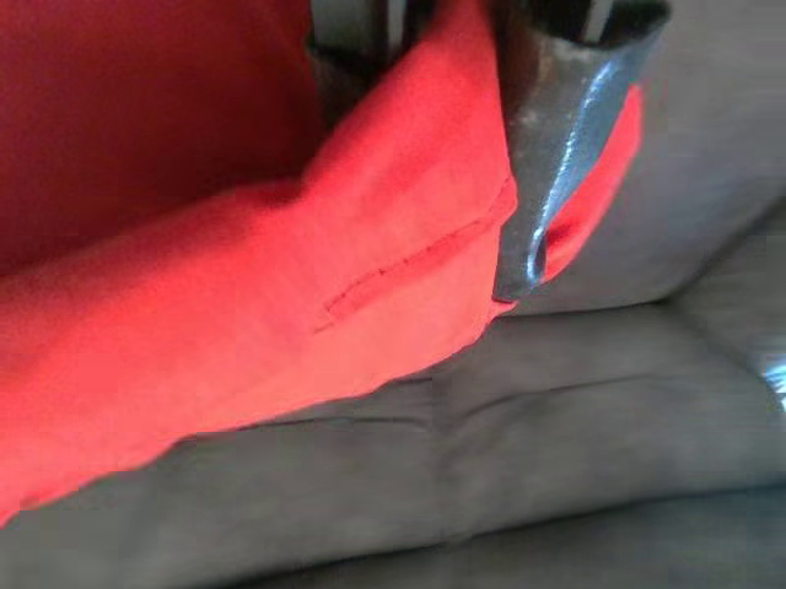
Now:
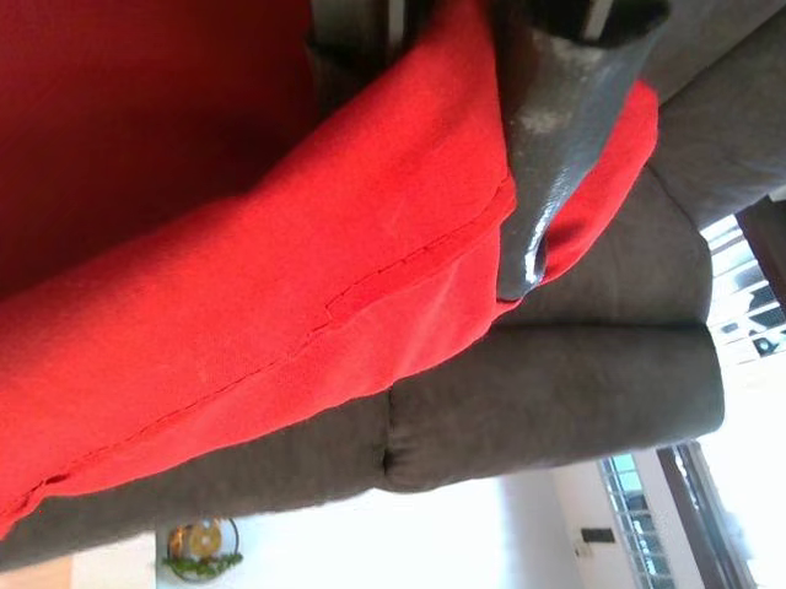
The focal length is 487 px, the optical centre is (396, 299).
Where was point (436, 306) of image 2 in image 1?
moved
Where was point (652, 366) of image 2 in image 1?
[747, 545]
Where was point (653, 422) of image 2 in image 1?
out of view
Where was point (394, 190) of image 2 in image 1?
moved
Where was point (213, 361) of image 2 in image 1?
moved
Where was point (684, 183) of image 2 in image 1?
[737, 339]
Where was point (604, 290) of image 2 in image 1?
[674, 463]
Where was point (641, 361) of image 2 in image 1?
[732, 540]
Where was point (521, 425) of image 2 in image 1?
out of view
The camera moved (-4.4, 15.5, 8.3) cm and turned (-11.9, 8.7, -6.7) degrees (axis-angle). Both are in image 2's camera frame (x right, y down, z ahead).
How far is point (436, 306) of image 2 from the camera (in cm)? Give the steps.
In image 1: it moved, so can't triangulate
Depth by eye: about 7.6 cm
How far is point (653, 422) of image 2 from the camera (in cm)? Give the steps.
In image 1: out of view, so can't triangulate
Depth by eye: about 79.2 cm
